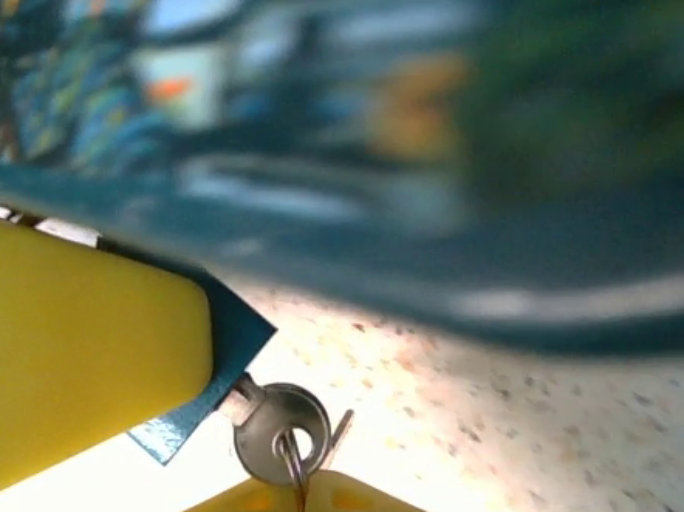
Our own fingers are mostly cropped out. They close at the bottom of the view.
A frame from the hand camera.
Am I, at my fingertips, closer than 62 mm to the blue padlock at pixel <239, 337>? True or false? True
